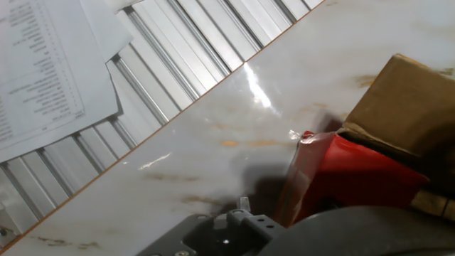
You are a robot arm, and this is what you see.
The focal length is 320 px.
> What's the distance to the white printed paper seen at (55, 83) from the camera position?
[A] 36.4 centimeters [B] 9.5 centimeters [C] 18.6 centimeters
[A]
